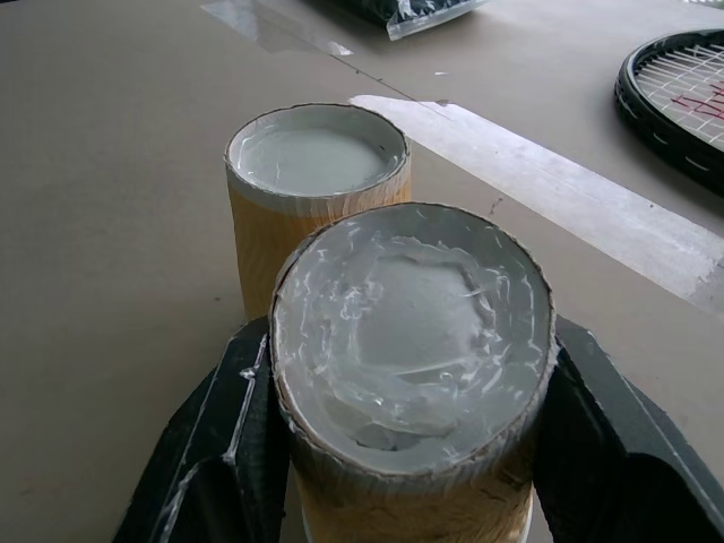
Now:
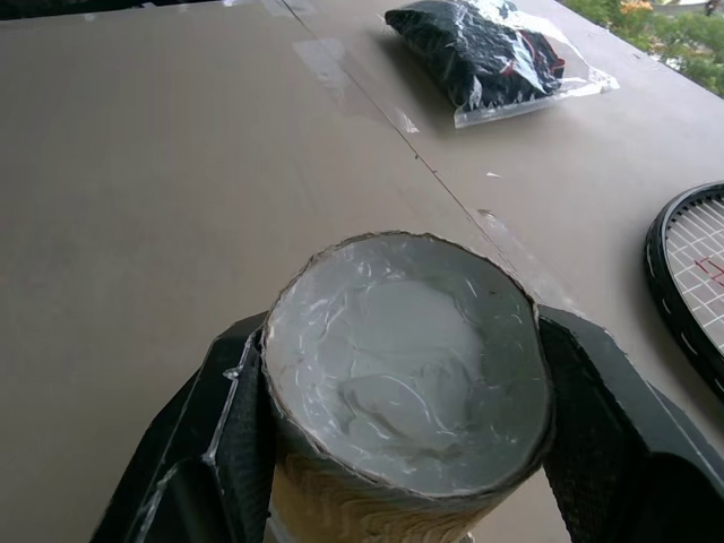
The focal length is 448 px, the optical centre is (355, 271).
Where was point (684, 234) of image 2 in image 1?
[651, 82]
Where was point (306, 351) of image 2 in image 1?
moved
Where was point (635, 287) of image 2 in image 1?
[620, 135]
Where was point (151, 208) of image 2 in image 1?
[62, 161]
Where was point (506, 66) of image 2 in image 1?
out of view
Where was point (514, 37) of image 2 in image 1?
out of view
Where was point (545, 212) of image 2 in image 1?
[505, 92]
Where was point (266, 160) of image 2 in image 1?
[192, 98]
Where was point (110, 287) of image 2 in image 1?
[21, 243]
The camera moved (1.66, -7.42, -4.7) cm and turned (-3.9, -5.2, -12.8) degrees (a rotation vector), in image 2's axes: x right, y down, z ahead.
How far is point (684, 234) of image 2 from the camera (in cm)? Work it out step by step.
In image 1: (651, 82)
Lens distortion: small
Corrected for the turn = (651, 82) rotated by (3.9, 5.2, 12.8) degrees = (766, 113)
Disparity in y = 113 - 234 = -121 px
Pixels from centre = 113 - 271 = -158 px
Depth = (focal length * move down - pixels from centre * move ahead) / disparity = (448 * (-7.42) - (-158) * (-4.7)) / (-121) = (-3324.16 - 742.6) / (-121) = -4066.76 / (-121) = 33.6 cm
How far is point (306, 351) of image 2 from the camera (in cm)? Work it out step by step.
In image 1: it moved, so can't triangulate
Depth by eye: about 8.2 cm
